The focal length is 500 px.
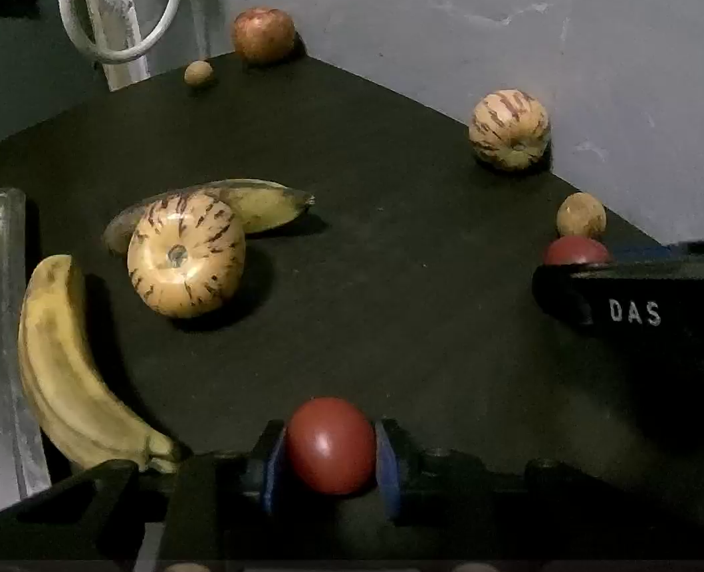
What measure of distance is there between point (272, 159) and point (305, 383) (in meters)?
0.183

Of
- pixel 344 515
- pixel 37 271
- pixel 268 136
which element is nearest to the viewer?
pixel 344 515

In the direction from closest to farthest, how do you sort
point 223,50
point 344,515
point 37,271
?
point 344,515 → point 37,271 → point 223,50

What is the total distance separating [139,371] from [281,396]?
0.066m

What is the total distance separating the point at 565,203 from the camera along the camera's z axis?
0.243 metres

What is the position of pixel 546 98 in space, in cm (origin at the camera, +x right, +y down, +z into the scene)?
(12.7, -12.3, 28.8)

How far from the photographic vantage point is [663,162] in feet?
0.778

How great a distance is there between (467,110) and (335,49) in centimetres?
17.0

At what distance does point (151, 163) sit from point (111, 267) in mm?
114

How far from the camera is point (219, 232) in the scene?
197 millimetres

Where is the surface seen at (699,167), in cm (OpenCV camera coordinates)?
(19.2, -6.8, 21.8)

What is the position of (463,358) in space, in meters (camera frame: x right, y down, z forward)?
(0.047, 0.030, 0.203)

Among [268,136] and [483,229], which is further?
[268,136]

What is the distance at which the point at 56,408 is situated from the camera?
149mm

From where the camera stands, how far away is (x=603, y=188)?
28.3cm

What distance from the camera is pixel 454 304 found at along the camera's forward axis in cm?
22.5

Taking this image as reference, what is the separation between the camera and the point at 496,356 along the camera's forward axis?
20.2 cm

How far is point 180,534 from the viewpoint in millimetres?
71

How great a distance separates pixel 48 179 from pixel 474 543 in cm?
38.8

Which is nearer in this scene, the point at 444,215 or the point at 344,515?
the point at 344,515

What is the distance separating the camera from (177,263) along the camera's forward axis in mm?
193

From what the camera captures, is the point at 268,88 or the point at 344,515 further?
the point at 268,88

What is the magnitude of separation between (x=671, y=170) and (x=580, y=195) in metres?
0.063
